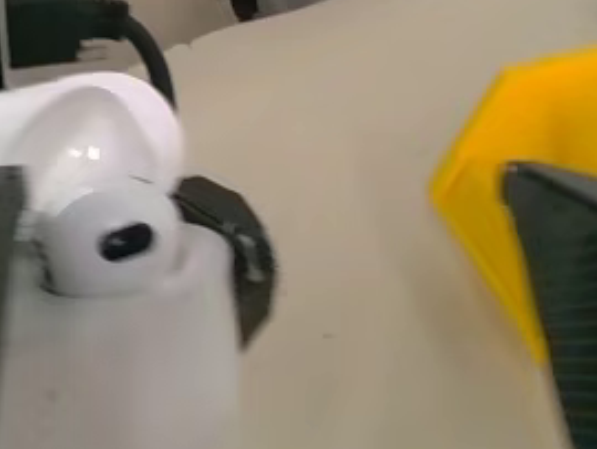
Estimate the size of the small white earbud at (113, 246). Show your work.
True span: about 1.4 cm
Endpoints: (98, 185), (125, 295)
Span in pixels = sqrt((125 - 98)^2 + (295 - 185)^2) = 113 px
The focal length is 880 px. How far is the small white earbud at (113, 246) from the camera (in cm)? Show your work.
Distance from the camera = focal length * true span / span in pixels = 880 * 1.4 / 113 = 10.9 cm
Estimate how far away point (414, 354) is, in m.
0.331
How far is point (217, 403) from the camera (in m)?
0.120
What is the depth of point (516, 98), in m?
0.362
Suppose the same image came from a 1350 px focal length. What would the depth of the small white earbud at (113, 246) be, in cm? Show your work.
Distance from the camera = focal length * true span / span in pixels = 1350 * 1.4 / 113 = 16.7 cm
